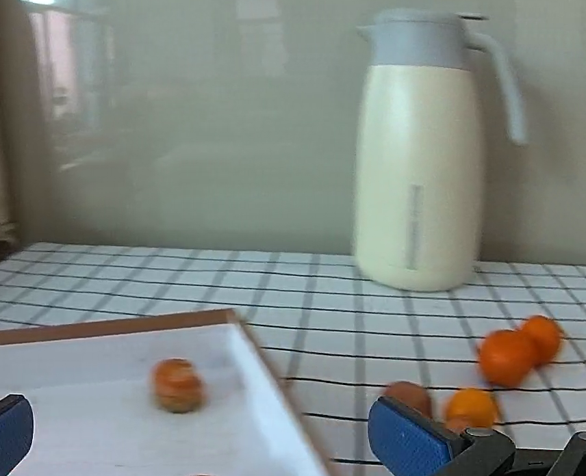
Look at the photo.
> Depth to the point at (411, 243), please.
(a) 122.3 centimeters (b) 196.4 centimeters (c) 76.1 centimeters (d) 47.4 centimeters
d
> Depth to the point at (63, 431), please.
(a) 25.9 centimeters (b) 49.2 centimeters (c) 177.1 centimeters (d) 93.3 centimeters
a
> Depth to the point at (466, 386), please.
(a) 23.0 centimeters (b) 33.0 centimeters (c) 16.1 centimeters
b
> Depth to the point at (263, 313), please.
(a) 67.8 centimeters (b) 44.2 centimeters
b
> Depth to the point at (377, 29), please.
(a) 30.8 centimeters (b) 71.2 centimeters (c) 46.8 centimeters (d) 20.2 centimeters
c
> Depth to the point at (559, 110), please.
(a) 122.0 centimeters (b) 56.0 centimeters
b
